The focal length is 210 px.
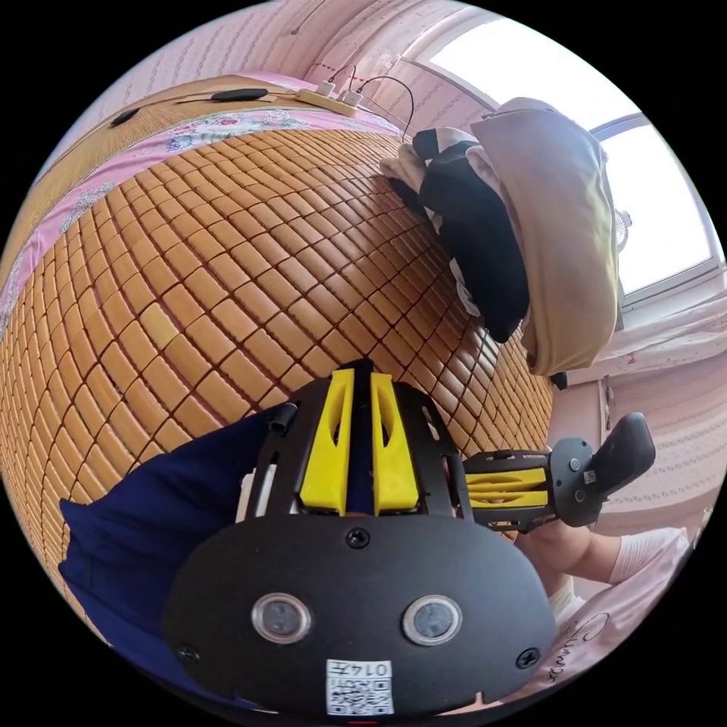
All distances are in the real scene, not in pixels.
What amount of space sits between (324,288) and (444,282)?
7.34 inches

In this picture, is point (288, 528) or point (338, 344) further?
point (338, 344)

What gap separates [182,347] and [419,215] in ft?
1.25

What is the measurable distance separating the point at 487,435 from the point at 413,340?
0.564 feet

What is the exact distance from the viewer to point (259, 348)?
15.3 centimetres

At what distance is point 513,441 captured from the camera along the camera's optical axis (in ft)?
0.96

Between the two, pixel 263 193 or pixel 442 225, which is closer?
pixel 263 193

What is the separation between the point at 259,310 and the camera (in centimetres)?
15.8

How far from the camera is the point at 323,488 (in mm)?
63

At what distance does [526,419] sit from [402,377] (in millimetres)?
307

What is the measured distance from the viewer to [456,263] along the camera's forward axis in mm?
291

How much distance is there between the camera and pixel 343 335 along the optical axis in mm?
191

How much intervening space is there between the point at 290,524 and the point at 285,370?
127 mm

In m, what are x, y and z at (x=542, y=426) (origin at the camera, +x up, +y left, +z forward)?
(-0.126, -0.396, 0.370)

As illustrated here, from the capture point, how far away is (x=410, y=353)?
0.22 m

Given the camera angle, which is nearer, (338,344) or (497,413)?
(338,344)

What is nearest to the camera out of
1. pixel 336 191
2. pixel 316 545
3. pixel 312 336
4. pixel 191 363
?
pixel 316 545

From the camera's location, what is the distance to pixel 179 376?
0.12 m

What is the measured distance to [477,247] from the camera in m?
0.21

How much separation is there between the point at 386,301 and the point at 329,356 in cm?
9.2

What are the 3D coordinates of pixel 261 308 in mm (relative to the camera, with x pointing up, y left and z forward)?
(51, 86, 160)

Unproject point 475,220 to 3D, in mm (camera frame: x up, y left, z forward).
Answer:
(168, -124, 186)

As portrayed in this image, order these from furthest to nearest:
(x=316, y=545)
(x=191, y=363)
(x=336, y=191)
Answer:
1. (x=336, y=191)
2. (x=191, y=363)
3. (x=316, y=545)
